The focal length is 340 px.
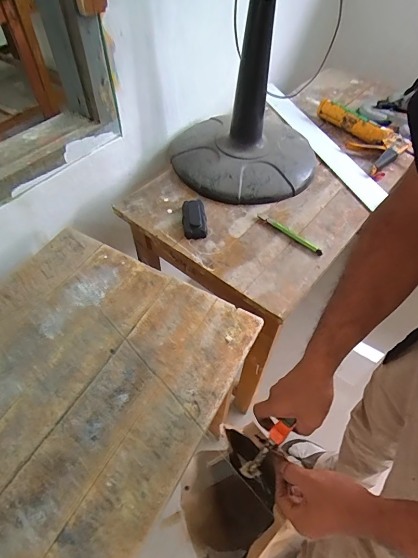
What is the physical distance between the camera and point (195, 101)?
1.062 meters

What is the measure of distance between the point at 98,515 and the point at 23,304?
1.244 ft

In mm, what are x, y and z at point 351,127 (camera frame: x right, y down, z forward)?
(425, -449, 1032)

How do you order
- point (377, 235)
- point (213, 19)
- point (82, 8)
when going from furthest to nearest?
point (213, 19) → point (82, 8) → point (377, 235)

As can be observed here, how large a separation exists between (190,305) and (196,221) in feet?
0.712

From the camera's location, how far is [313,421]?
45.6cm

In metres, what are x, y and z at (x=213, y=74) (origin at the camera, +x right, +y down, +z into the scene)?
(0.014, -0.618, 1.065)

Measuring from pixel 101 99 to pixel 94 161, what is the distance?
13.9 cm

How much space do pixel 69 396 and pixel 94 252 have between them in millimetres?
307

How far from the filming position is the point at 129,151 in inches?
37.05

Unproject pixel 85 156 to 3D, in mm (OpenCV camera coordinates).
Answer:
(-290, -285, 823)

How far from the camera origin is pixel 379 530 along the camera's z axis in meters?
0.356

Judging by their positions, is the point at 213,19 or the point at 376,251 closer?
the point at 376,251

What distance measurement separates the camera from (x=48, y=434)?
1.623 ft

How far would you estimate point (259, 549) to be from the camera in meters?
0.431

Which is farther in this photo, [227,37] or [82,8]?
[227,37]

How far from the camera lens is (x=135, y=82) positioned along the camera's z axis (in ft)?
2.878

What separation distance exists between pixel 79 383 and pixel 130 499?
0.187 metres

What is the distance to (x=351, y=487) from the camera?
396 millimetres

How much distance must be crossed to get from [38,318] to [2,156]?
343mm

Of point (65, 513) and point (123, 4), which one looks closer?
point (65, 513)

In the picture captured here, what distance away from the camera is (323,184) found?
90.9 centimetres

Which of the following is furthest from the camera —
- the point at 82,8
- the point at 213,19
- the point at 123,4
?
the point at 213,19
